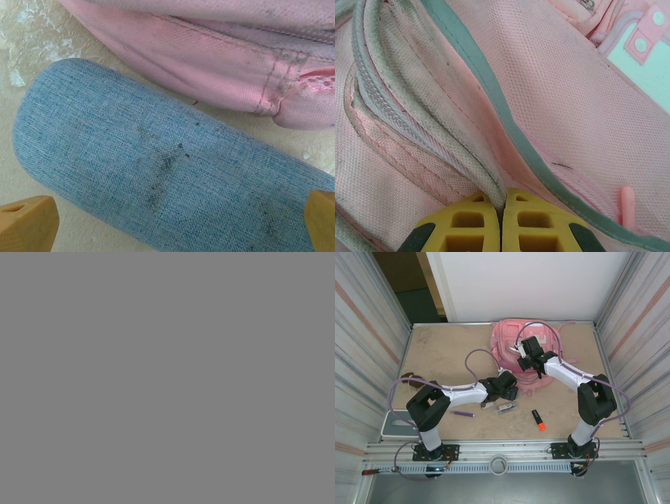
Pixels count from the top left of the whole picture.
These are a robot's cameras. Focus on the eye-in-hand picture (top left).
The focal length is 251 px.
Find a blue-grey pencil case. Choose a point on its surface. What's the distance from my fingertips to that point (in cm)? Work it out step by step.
Where the fingertips would meet: pixel (181, 208), depth ~ 9.3 cm
Blue-grey pencil case: pixel (165, 166), depth ~ 10.2 cm
Ahead = object depth - fingertip depth = 10.2 - 9.3 = 0.9 cm
Right of the fingertips ~ -0.6 cm
Down from the fingertips ~ -1.4 cm
Distance = sqrt(ahead**2 + right**2 + down**2) = sqrt(0.9**2 + (-0.6)**2 + (-1.4)**2) = 1.8 cm
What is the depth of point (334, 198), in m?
0.082
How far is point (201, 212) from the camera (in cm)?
9.9
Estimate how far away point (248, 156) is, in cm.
10.4
